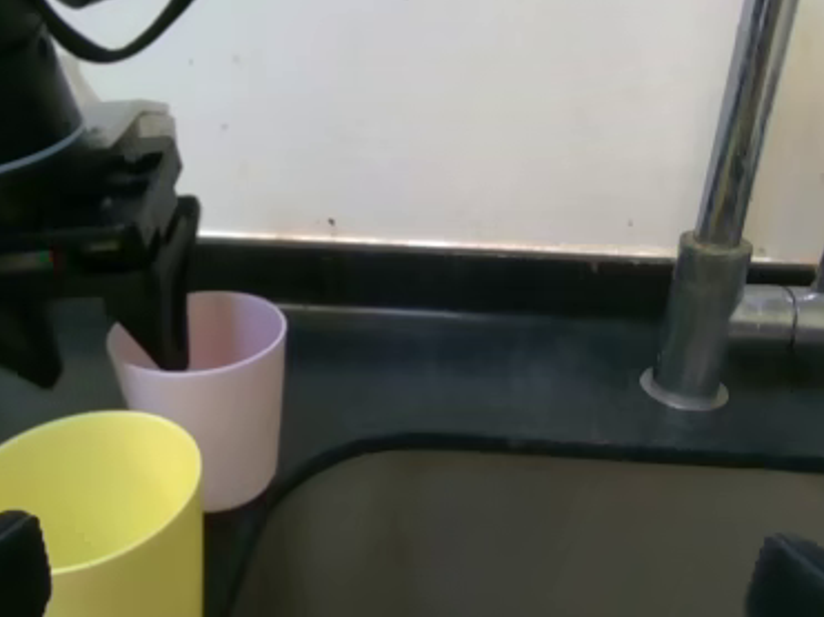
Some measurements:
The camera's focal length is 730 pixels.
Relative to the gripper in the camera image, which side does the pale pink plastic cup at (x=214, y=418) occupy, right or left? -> left
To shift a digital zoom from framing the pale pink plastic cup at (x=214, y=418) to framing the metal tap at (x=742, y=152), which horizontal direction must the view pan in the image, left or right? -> right
